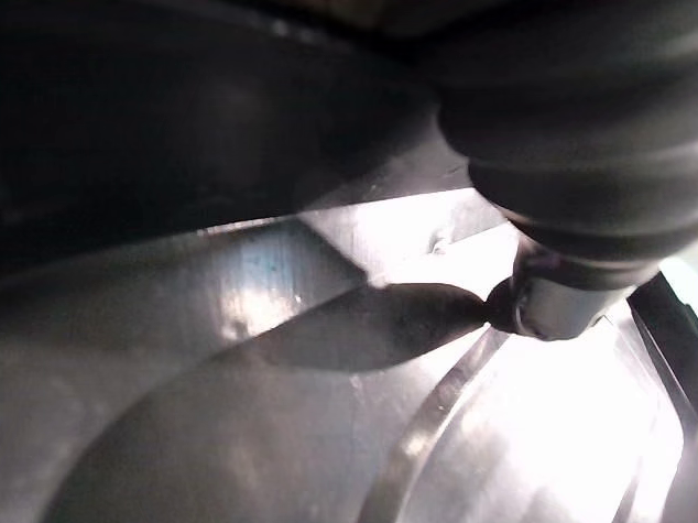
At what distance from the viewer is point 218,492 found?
0.235 ft

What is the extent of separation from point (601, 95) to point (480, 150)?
0.90 inches

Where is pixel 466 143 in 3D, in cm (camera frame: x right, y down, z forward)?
(2.4, -2.4, 6.8)

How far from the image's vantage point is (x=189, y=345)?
0.245ft

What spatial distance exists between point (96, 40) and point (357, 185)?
0.198ft

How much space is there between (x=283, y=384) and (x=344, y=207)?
0.050 m

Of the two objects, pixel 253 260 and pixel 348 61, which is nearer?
pixel 348 61

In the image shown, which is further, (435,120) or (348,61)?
(435,120)

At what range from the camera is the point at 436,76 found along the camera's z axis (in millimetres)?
56

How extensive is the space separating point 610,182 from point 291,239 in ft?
0.229

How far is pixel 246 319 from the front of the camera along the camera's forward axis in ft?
0.273

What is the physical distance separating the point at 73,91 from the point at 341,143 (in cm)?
4.5

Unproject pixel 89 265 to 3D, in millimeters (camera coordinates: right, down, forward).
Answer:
(-51, 1, 66)

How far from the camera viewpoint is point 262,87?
0.050 meters

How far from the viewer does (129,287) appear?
0.228ft

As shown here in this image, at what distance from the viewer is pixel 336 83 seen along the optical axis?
0.180 ft

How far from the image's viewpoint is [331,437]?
0.089 meters

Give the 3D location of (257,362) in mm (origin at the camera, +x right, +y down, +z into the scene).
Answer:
(-23, 26, 83)

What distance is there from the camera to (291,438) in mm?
83
